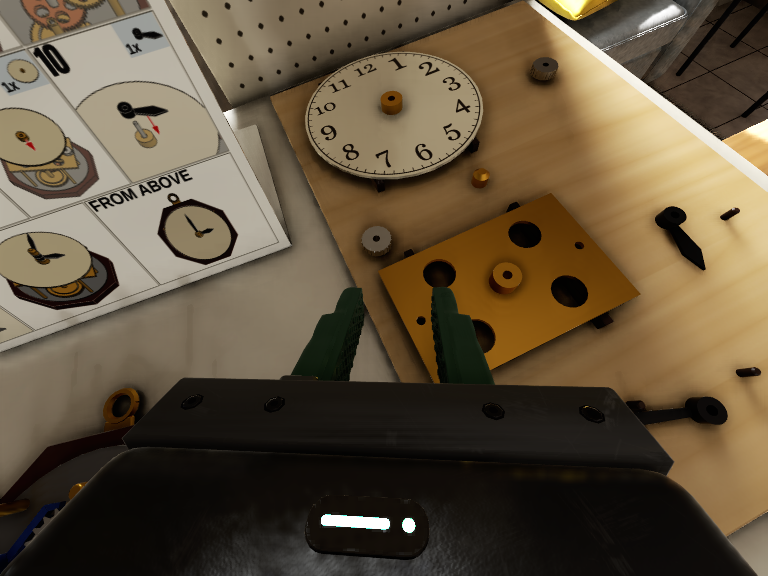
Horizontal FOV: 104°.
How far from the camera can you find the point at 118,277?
27.4cm

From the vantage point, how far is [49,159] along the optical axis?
216 mm

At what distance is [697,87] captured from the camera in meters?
1.43

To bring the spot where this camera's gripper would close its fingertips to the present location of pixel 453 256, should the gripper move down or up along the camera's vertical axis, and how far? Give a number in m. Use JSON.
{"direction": "up", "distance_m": 0.036}

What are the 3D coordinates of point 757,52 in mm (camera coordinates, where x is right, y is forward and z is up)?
(1859, 1483, 1172)

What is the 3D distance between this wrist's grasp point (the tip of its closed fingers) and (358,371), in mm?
114

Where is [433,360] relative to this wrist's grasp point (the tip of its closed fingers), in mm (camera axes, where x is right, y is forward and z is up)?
(30, 63, -47)

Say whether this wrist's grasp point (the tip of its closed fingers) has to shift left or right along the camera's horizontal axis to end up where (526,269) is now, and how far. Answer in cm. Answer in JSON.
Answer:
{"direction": "right", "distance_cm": 11.1}

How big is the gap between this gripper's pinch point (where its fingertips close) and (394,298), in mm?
85

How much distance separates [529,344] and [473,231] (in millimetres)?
106

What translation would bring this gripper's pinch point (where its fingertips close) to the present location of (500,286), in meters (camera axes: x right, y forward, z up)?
(0.083, 0.068, 0.010)

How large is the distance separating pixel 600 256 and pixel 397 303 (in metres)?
0.17

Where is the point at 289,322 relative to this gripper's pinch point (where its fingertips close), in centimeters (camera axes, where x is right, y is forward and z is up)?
(-9.5, 11.2, -2.3)

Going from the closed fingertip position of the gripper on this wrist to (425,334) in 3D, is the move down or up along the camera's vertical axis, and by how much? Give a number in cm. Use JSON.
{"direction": "down", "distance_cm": 2.8}

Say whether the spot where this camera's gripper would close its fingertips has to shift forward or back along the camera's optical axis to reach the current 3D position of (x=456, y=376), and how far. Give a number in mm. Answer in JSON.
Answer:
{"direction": "back", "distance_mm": 68}

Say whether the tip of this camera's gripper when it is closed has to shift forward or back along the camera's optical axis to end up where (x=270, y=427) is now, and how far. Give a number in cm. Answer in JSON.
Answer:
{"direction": "back", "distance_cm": 9.9}

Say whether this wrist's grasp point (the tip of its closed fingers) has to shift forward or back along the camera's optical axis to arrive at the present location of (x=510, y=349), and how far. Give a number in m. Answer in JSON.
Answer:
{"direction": "forward", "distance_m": 0.061}

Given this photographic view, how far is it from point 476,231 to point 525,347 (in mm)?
107

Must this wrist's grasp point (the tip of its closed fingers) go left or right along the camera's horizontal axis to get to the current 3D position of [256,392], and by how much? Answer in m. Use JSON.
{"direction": "left", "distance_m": 0.039}

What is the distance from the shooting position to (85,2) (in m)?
0.18
